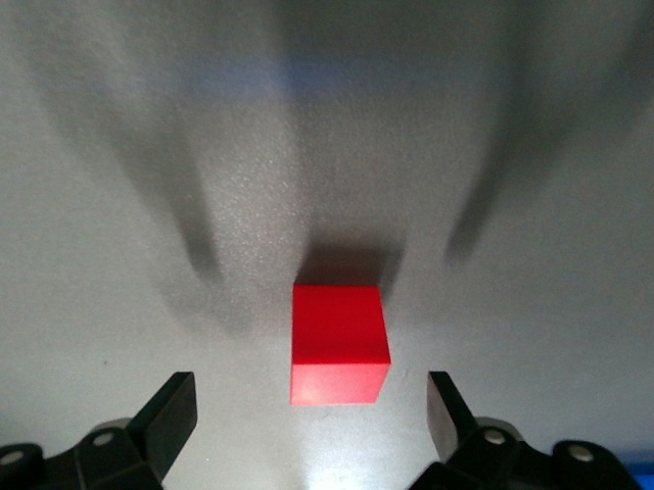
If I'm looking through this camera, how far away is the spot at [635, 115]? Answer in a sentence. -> From the viewpoint of this photo, the spot at [635, 115] is 107 mm away.
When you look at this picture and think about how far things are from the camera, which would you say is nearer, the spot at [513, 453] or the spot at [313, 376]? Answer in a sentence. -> Of the spot at [513, 453] and the spot at [313, 376], the camera is closer to the spot at [513, 453].
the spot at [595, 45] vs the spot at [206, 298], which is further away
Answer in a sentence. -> Of the spot at [595, 45] and the spot at [206, 298], the one with the larger depth is the spot at [206, 298].
